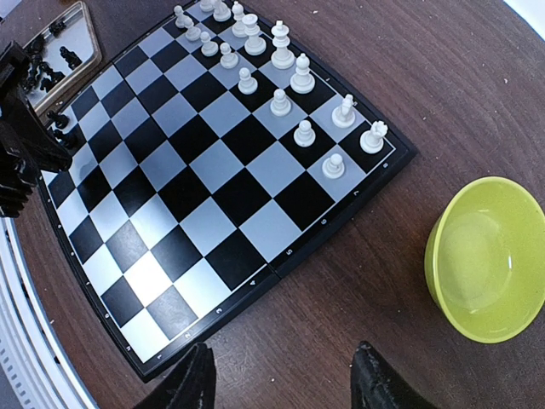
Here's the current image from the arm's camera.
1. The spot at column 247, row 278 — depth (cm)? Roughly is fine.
about 19 centimeters
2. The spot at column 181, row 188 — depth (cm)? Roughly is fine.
about 21 centimeters
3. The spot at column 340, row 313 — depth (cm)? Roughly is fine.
about 20 centimeters
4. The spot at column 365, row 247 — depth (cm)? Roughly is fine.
about 21 centimeters
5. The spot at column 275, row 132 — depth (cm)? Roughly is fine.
about 21 centimeters
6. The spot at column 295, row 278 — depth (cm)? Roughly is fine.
about 21 centimeters
